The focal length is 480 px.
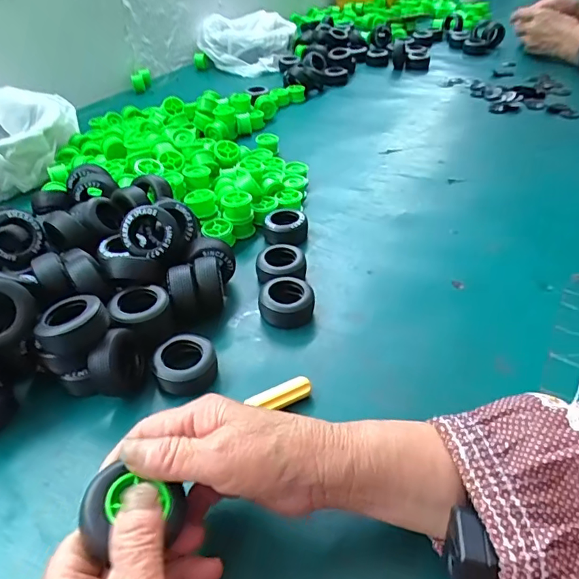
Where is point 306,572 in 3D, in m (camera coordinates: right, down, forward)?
(0.010, 0.162, 0.276)

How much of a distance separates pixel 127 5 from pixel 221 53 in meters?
0.206

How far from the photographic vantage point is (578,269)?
465mm

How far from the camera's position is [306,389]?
35.6 cm

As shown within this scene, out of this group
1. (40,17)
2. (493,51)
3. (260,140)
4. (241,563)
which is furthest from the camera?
(493,51)

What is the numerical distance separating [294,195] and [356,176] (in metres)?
0.119

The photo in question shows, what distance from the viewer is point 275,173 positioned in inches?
24.27

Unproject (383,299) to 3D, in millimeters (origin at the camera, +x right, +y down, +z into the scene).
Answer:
(88, 9, 452)

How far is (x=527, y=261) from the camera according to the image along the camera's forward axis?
48.4 centimetres

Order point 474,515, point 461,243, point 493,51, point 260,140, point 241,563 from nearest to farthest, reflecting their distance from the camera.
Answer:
point 474,515 < point 241,563 < point 461,243 < point 260,140 < point 493,51

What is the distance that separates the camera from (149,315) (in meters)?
0.381

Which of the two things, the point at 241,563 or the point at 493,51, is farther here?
the point at 493,51

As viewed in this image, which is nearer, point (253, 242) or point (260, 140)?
point (253, 242)

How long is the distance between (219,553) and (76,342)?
0.560 feet

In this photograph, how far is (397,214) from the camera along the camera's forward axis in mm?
566

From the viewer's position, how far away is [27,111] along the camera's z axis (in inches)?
28.30

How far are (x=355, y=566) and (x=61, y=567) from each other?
0.156 metres

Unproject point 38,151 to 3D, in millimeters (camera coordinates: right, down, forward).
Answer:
(-334, -184, 645)

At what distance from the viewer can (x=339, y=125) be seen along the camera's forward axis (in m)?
0.803

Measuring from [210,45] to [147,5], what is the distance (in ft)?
0.480

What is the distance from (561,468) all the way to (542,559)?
0.134ft

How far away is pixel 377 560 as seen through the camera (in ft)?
0.904

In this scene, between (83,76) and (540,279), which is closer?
(540,279)
